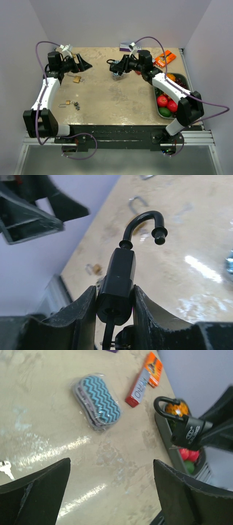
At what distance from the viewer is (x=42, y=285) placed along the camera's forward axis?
76.5cm

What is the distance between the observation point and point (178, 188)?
1.466 feet

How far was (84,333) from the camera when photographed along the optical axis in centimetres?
8.4

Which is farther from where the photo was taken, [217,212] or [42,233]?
[217,212]

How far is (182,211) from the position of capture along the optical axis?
16.43 inches

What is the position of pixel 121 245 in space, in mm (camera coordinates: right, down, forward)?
(5, -16, 164)

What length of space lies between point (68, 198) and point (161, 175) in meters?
0.340

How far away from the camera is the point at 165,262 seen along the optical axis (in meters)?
0.408

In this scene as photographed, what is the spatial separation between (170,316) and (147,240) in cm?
40.0

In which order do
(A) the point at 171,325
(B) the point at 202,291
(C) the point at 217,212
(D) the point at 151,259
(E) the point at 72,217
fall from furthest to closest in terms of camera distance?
(D) the point at 151,259
(C) the point at 217,212
(B) the point at 202,291
(E) the point at 72,217
(A) the point at 171,325

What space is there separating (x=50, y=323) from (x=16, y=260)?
0.685 meters

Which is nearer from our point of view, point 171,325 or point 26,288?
point 171,325

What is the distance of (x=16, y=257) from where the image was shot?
0.641 m

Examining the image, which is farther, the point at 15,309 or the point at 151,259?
the point at 15,309

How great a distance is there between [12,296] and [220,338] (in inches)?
33.39

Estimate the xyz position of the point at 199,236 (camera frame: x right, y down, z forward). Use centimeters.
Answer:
(18.5, -5.7, 36.9)

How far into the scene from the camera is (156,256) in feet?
1.415

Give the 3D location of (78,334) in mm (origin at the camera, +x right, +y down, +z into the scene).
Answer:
(-17, 32, 72)

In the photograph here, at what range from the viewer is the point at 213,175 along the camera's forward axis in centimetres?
38.9

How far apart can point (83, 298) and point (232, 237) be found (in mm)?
338

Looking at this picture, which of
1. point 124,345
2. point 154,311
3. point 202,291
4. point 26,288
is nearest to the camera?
point 154,311

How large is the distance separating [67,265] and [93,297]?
25.27 inches

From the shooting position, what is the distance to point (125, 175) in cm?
62.9
